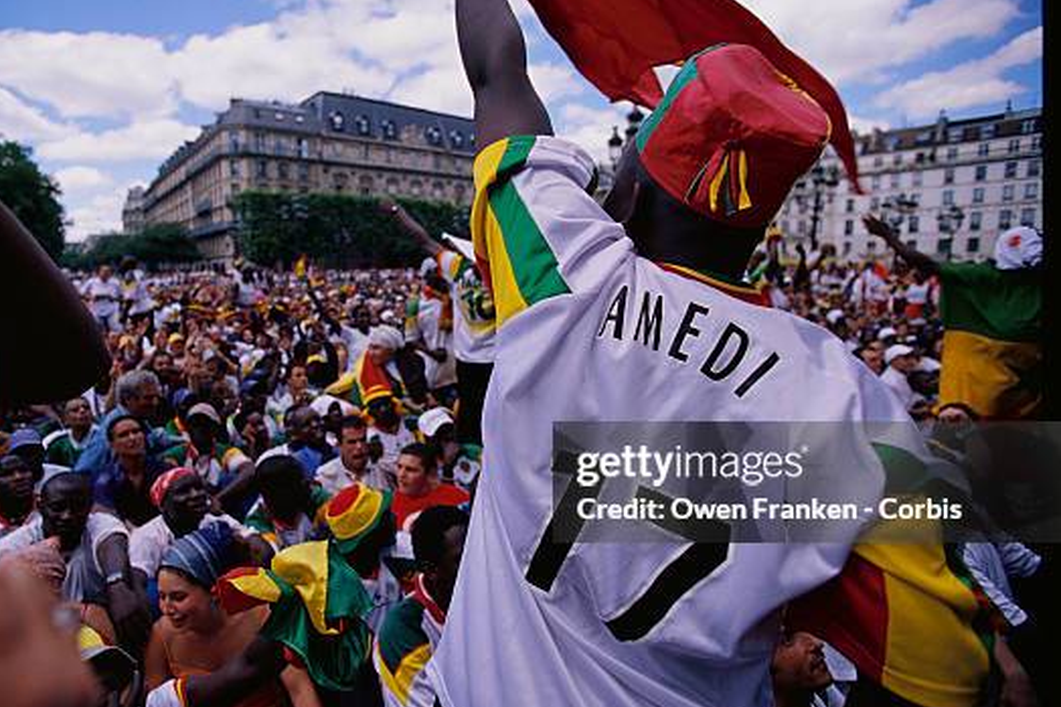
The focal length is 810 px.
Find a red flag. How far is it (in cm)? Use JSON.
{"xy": [646, 21], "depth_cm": 112.7}
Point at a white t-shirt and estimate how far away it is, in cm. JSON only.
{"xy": [604, 582], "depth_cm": 77.8}
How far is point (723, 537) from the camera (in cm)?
76.1
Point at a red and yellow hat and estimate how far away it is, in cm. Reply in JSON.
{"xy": [731, 136], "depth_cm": 80.9}
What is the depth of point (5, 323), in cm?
75.4
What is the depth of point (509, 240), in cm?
85.5
